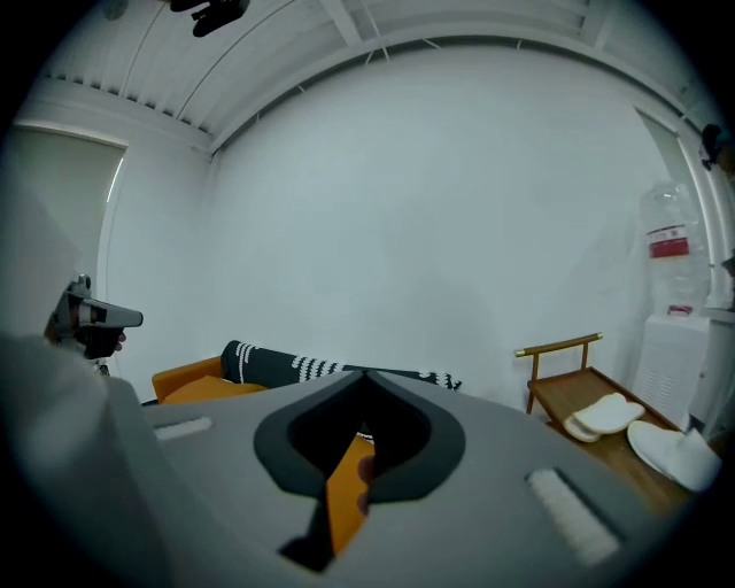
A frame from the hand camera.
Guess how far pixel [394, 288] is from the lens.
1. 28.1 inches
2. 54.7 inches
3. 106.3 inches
1

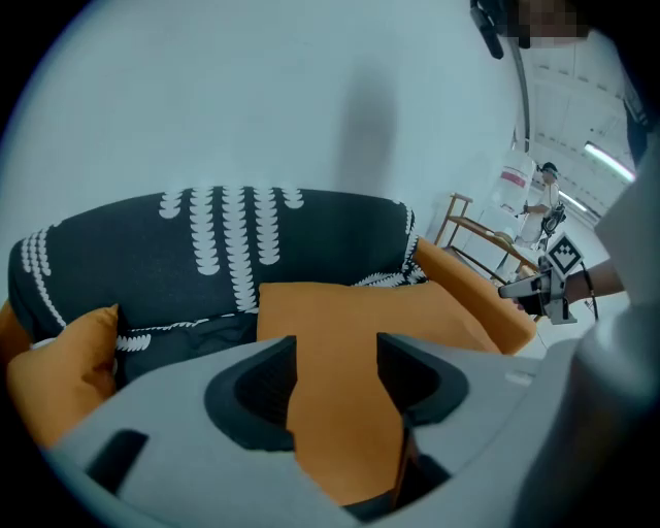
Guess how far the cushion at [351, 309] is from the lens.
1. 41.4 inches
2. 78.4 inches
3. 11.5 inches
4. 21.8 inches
3

